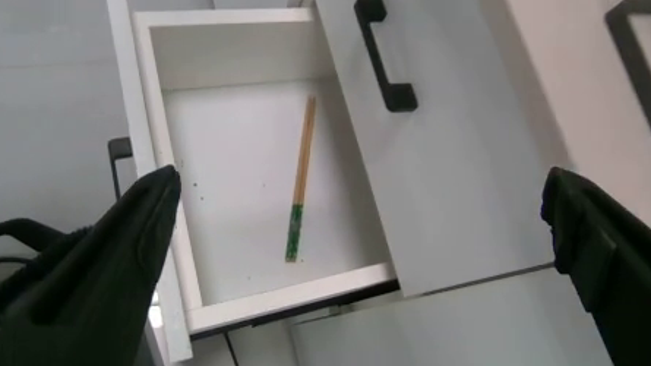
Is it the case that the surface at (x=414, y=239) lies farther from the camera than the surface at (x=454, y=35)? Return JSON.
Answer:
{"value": true}
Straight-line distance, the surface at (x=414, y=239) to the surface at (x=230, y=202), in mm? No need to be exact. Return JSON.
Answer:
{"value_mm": 276}
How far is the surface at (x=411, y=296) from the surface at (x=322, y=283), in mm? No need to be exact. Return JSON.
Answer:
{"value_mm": 88}
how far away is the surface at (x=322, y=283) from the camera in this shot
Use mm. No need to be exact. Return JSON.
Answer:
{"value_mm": 454}
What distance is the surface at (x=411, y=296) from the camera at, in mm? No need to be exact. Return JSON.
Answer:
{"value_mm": 415}
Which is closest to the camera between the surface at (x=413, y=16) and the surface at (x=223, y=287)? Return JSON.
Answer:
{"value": "surface at (x=413, y=16)"}
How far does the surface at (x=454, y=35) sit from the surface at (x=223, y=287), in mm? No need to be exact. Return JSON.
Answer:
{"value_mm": 391}
